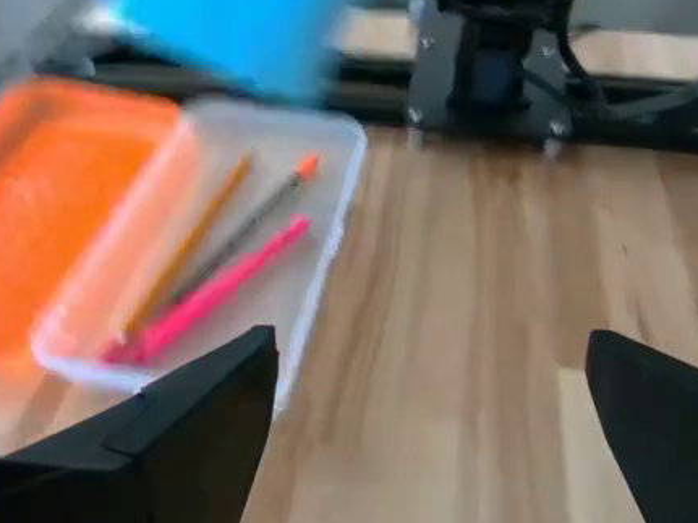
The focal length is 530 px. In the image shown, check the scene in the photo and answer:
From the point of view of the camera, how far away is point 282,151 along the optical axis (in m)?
0.412

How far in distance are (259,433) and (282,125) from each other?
325mm

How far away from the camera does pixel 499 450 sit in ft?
0.857

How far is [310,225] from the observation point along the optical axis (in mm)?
365

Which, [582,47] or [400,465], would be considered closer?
[400,465]

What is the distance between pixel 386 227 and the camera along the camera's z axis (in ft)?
1.187

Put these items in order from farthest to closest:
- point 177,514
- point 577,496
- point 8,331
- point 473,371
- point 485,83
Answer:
1. point 485,83
2. point 8,331
3. point 473,371
4. point 577,496
5. point 177,514

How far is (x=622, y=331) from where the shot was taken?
29.8 centimetres

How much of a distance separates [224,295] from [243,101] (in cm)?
18.8

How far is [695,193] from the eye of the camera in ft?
1.192

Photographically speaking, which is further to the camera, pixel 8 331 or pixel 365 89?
pixel 365 89

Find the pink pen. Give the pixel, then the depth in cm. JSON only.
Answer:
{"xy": [208, 292], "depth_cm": 32.5}

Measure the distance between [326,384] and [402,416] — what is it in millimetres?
46

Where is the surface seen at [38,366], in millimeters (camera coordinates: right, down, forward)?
(-175, 60, 312)

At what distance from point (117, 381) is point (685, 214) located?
1.238ft

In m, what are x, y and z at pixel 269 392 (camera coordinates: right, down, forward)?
(-0.015, 0.025, 0.100)

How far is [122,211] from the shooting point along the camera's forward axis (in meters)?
0.334

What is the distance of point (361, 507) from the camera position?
251 millimetres
